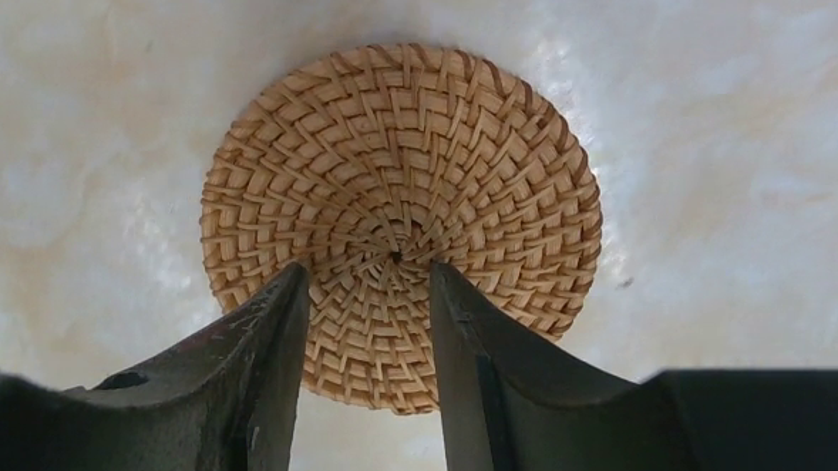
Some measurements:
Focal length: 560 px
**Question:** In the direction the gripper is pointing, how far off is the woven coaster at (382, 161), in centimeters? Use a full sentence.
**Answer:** In the gripper's forward direction, the gap from the tips to the woven coaster at (382, 161) measures 1.8 centimeters.

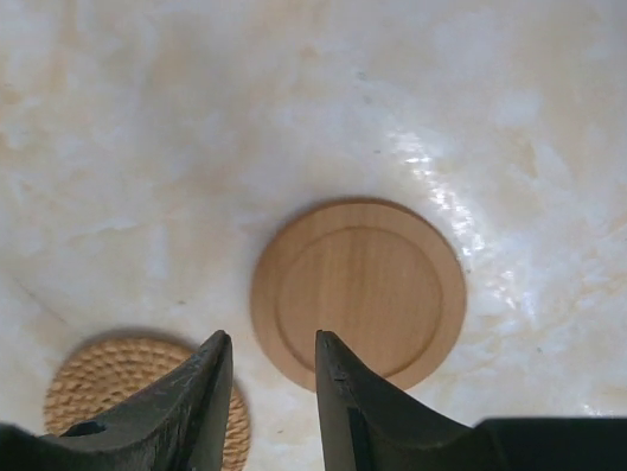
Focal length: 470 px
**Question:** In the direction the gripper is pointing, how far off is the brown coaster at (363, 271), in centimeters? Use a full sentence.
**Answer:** In the gripper's forward direction, the gap from the tips to the brown coaster at (363, 271) measures 4.5 centimeters.

